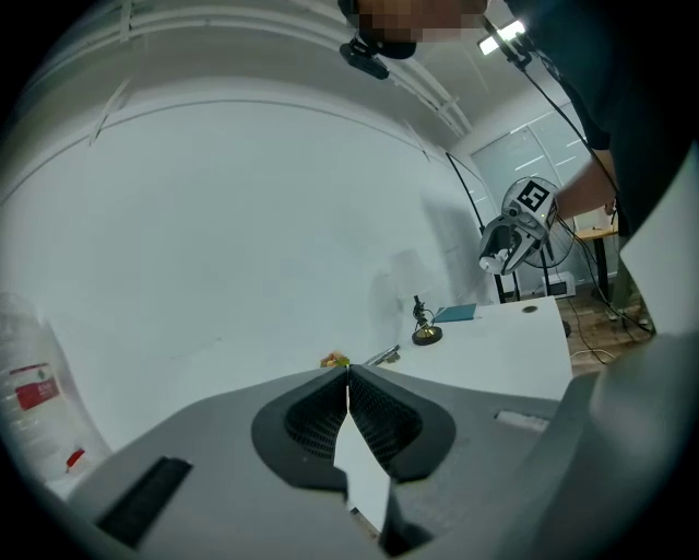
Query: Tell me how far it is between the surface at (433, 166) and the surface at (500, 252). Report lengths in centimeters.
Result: 139.7 centimeters
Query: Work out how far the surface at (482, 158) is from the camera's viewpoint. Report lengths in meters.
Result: 1.864 meters
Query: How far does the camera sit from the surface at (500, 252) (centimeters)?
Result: 29.2 centimeters
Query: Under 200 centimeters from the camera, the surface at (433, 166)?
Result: Yes
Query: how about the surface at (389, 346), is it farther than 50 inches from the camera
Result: No
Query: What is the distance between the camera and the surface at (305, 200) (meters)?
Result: 0.562 meters
